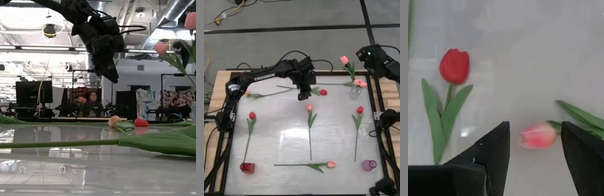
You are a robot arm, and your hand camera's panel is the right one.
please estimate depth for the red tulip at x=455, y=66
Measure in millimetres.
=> roughly 223 millimetres
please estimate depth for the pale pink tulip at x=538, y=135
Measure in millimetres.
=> roughly 213 millimetres
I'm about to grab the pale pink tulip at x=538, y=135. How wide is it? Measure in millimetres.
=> roughly 30 millimetres
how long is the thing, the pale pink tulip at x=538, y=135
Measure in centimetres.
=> roughly 4.6 centimetres
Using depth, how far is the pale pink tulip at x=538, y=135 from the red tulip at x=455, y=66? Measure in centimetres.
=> roughly 13.5 centimetres
